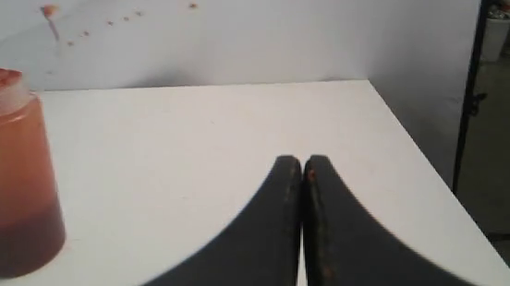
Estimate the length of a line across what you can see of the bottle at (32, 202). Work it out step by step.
True size ≈ 15.1 cm
Opposite edges: (32, 93), (32, 271)
Apparent size = 271 − 93 = 178 px
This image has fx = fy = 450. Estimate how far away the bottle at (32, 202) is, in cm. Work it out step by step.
Distance = focal length × true size ÷ apparent size = 450 × 15.1 ÷ 178 = 38.2 cm
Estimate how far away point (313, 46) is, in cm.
76.9
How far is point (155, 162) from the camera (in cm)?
55.1
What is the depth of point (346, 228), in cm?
8.0
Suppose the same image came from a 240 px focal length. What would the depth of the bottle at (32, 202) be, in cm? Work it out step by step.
Distance = focal length × true size ÷ apparent size = 240 × 15.1 ÷ 178 = 20.4 cm
